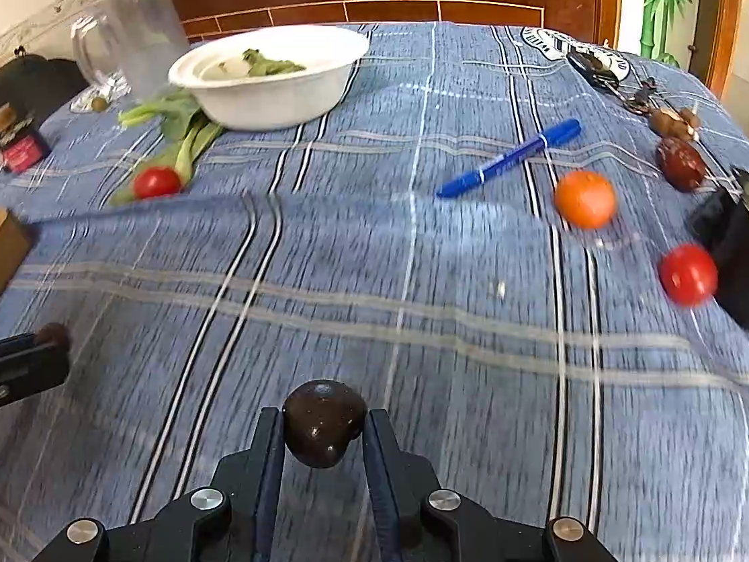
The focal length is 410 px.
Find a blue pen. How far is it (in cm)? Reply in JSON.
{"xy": [558, 135], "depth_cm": 21.7}
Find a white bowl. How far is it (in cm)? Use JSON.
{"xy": [241, 101], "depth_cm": 24.9}
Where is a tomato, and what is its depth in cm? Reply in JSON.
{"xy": [155, 181], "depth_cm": 23.8}
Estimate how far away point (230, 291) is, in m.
0.197
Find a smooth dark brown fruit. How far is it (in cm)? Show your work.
Location: (323, 411)
Opposite edges: (293, 455), (346, 385)
Size in the image = sqrt((346 - 293)^2 + (455 - 385)^2) = 88 px
Physical size ≈ 2.6 cm
Distance = focal length * physical size / size in the image = 410 * 2.6 / 88 = 12.1 cm
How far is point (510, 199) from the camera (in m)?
0.199
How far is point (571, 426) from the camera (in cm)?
12.6
